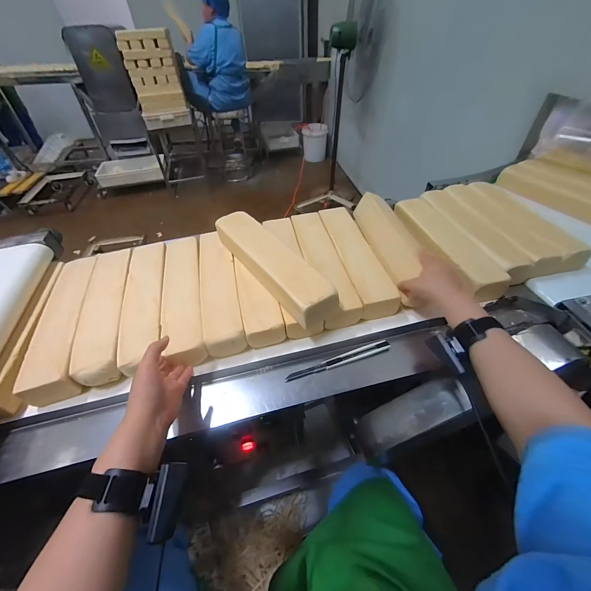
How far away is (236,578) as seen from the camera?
2.735 ft

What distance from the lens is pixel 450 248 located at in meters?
0.629

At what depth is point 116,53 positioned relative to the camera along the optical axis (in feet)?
6.121

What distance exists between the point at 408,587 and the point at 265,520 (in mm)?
688

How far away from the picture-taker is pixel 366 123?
185.4 centimetres

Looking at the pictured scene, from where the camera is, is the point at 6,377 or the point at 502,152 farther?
the point at 502,152

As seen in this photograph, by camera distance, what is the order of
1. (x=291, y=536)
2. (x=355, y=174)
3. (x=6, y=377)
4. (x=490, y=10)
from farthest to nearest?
(x=355, y=174)
(x=490, y=10)
(x=291, y=536)
(x=6, y=377)

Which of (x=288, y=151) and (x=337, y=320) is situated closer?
(x=337, y=320)

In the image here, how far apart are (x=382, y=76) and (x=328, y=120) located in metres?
1.051

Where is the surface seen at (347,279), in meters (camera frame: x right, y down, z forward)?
(0.106, -0.033, 0.577)

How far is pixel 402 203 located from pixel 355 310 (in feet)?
1.243

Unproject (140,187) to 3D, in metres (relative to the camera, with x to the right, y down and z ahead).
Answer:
(-1.333, -0.927, 2.433)

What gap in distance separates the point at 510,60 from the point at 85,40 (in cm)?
238.1

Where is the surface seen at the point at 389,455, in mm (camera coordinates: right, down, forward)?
(230, 392, 691)

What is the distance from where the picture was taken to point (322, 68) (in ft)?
7.189

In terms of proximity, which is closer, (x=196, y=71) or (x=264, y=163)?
(x=196, y=71)

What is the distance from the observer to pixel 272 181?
8.738ft

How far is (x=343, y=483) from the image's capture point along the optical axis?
671 millimetres

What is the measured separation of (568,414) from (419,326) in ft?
0.804

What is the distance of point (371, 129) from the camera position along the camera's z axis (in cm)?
184.3

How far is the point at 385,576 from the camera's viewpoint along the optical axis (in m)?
0.419

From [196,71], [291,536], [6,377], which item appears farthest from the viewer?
[196,71]

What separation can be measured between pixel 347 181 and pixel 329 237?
1951 millimetres
